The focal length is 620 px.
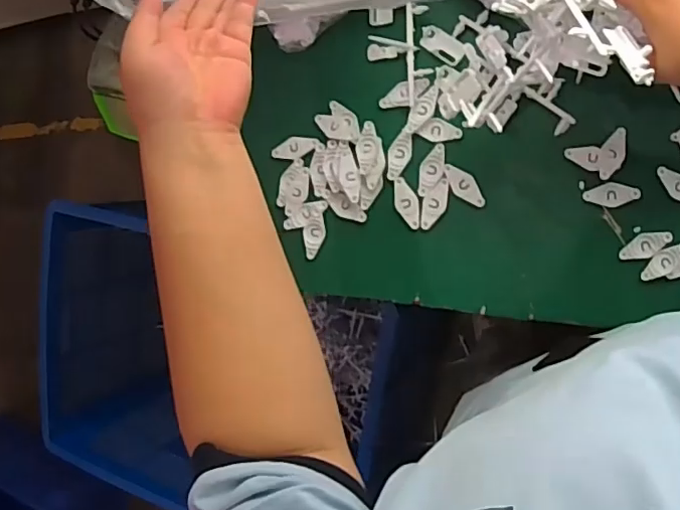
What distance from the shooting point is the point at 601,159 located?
0.549 metres

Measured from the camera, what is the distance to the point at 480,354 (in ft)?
4.380

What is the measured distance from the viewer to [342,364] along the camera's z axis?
1.214m

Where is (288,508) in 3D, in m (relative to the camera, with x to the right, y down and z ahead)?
(-0.031, 0.128, 0.302)

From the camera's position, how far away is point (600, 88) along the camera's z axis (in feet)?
1.784

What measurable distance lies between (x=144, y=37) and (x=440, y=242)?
0.370 meters

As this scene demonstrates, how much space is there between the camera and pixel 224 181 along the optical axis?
1.192 feet

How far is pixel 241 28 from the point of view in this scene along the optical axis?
1.326 feet

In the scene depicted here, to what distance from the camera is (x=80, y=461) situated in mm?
1211

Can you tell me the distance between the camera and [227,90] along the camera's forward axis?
1.229ft

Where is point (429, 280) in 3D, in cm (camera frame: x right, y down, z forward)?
(9.0, 2.6, 62.4)

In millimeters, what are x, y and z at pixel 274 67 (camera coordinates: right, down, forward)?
(-81, -209, 674)

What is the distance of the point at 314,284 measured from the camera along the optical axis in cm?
67.5
